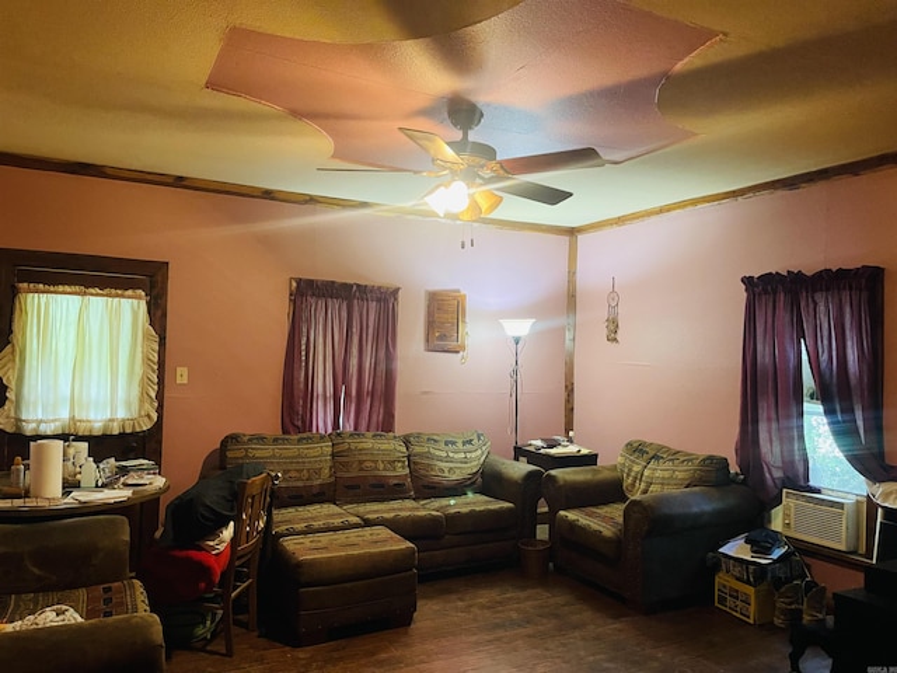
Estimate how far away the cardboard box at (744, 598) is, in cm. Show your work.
Edges: (714, 592), (774, 608)
Actual span ≈ 34.6 cm
Apparent span = √((774 − 714)² + (608 − 592)²) = 62 px
Focal length ≈ 680 px
Distance = focal length × actual span / apparent span = 680 × 34.6 / 62 = 379.5 cm
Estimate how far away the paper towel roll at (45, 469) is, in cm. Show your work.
Edges: (46, 439), (45, 499)
Actual span ≈ 28.2 cm
Apparent span = √((46 − 45)² + (499 − 439)²) = 60 px
Distance = focal length × actual span / apparent span = 680 × 28.2 / 60 = 319.6 cm
